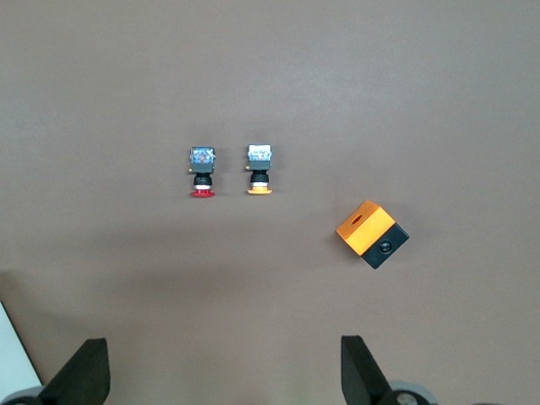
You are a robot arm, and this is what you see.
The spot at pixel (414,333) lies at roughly 27 in from the camera.
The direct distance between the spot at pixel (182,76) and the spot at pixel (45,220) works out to 13 in.
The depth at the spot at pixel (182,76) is 24 in.
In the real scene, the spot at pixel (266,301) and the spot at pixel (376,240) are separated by 8 in, point to point.
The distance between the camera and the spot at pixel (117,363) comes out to 27 in.
